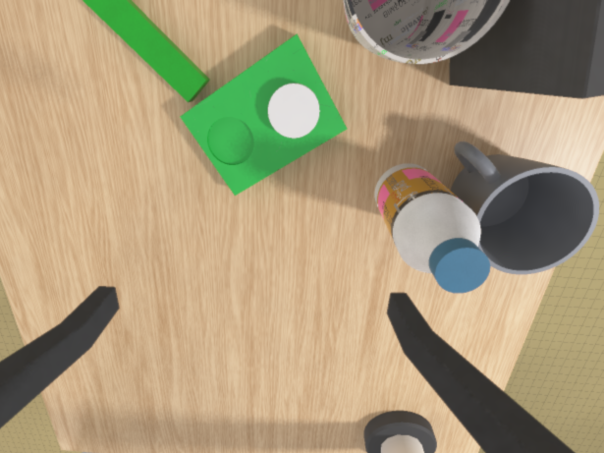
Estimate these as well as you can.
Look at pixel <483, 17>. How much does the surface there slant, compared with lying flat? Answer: 88 deg.
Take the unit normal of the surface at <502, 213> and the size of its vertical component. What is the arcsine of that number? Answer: 90 deg.
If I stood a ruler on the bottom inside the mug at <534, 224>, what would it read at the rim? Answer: 7.1 cm.
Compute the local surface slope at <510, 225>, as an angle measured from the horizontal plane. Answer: 83 deg.
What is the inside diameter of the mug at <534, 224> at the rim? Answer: 7.8 cm.
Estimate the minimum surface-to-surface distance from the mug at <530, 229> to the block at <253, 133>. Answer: 8.5 cm.
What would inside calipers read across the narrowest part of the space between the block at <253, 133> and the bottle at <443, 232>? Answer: 5.6 cm.
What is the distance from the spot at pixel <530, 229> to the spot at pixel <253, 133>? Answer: 25.3 cm.
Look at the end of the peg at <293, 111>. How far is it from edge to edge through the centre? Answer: 4.0 cm.
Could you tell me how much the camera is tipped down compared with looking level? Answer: 67 deg.
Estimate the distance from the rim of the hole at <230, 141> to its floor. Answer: 0.4 cm.
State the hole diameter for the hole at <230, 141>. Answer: 4.0 cm.
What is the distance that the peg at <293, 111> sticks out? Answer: 1.1 cm.
